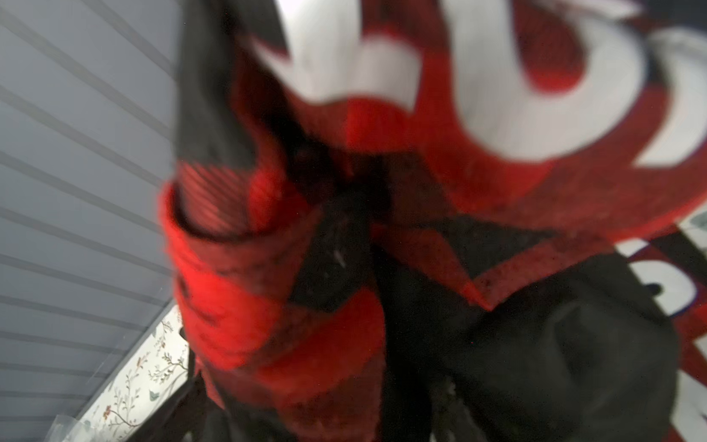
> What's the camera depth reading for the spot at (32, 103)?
240mm
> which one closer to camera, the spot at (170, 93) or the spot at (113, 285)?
the spot at (170, 93)
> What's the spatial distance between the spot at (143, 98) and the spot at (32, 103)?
93mm
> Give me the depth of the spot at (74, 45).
239mm
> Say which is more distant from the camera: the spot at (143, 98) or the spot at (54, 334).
the spot at (54, 334)
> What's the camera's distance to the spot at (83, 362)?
392mm
